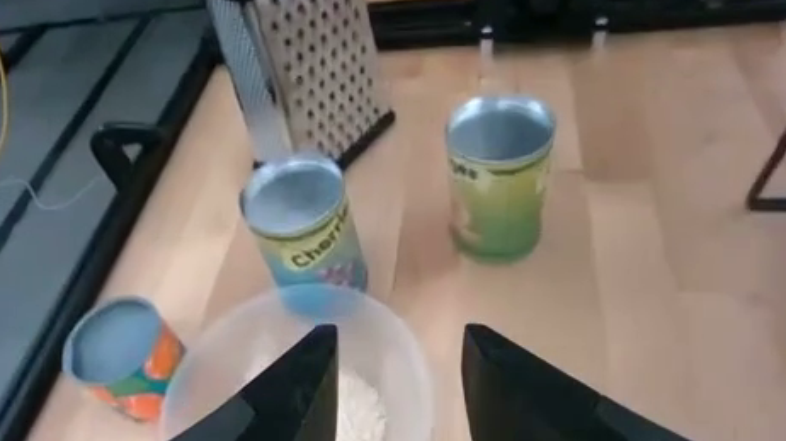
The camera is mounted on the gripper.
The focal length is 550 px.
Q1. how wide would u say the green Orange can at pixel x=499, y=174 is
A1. 5.8 cm or so.

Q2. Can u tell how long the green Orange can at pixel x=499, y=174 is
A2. Around 11.1 cm long.

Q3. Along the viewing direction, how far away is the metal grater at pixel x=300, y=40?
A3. Roughly 40.3 cm.

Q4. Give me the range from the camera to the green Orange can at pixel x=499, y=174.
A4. It's about 33.1 cm away.

